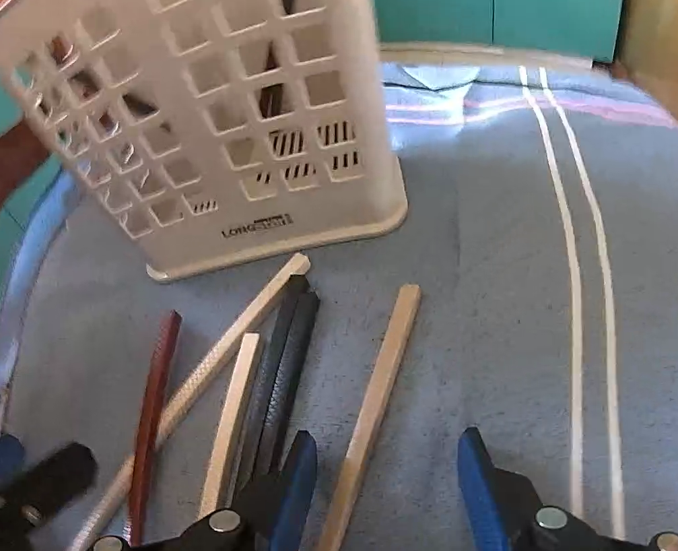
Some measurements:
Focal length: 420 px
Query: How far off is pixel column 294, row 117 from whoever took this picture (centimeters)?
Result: Pixel column 294, row 117 appears at a camera distance of 13 cm.
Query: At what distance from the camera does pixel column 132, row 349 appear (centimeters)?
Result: The scene depth at pixel column 132, row 349 is 17 cm.
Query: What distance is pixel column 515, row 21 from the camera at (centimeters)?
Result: Seen from the camera, pixel column 515, row 21 lies at a depth of 105 cm.
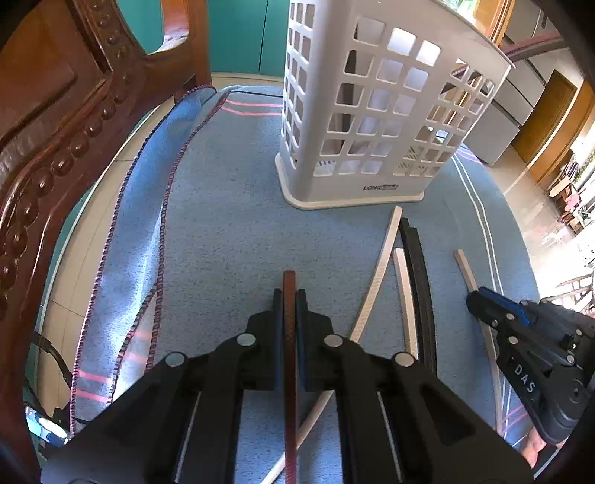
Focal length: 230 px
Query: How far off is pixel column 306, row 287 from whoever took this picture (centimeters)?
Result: Pixel column 306, row 287 appears at a camera distance of 13 cm.
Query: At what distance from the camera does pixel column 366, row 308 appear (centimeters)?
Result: The scene depth at pixel column 366, row 308 is 13 cm.
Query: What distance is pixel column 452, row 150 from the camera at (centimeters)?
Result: Seen from the camera, pixel column 452, row 150 lies at a depth of 13 cm.
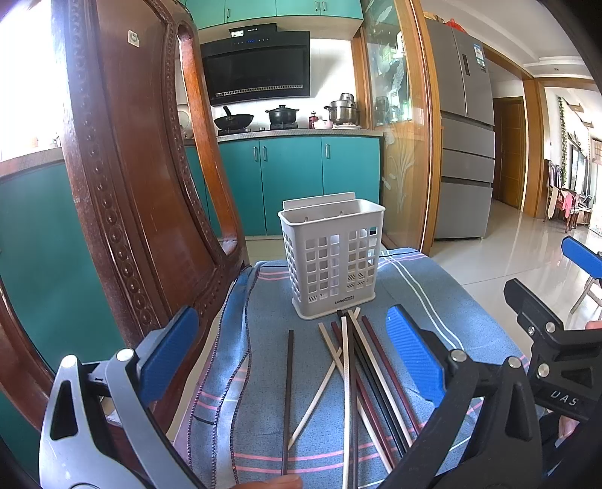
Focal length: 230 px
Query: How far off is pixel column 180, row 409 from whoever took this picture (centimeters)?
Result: Pixel column 180, row 409 appears at a camera distance of 18 cm.
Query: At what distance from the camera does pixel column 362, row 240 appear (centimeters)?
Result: The scene depth at pixel column 362, row 240 is 31 cm.
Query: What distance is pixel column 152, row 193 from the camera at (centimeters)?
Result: Seen from the camera, pixel column 152, row 193 lies at a depth of 19 cm.
